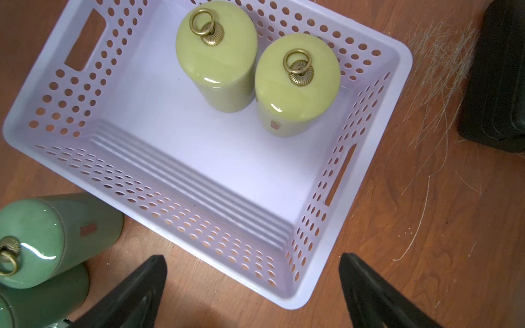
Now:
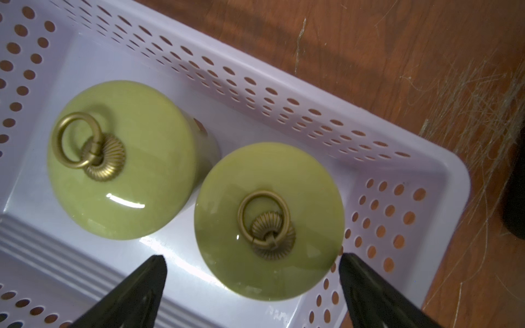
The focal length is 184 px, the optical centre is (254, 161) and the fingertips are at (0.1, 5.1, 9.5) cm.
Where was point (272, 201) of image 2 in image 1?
[303, 55]
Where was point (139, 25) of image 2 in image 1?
out of view
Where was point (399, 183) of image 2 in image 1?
[376, 80]
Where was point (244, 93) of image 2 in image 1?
[279, 27]
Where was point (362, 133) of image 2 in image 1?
[352, 39]
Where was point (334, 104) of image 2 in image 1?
[334, 16]
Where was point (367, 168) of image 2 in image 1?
[358, 85]
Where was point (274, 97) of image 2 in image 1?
[298, 23]
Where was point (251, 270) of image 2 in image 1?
[287, 92]
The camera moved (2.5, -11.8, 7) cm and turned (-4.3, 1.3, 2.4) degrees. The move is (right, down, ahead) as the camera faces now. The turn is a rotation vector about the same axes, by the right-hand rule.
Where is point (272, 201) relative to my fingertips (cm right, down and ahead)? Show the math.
In image 1: (303, 55)
Lens distortion: small, but non-square pixels can throw off triangulation
Estimated depth ≈ 8.6 cm
Right of the camera = (x − centre x) × depth ÷ focal length = (272 − 254) × 8.6 ÷ 184 = 0.8 cm
Down from the camera = (y − centre y) × depth ÷ focal length = (201 − 161) × 8.6 ÷ 184 = 1.9 cm
Offset = (right, down, depth) − fingertips = (0.8, 1.9, 8.6) − (0.1, 5.1, 9.5) = (0.7, -3.2, -0.9) cm
Between the fingers? no
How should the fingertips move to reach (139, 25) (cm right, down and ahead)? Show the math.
In image 1: out of view, so can't triangulate
Estimated depth ≈ 11.5 cm
Right of the camera ≈ -7.2 cm
Down from the camera ≈ -7.9 cm
Offset = (right, down, depth) − fingertips = (-7.2, -7.9, 11.5) − (0.1, 5.1, 9.5) = (-7.3, -13.0, 2.0) cm
Between the fingers? no
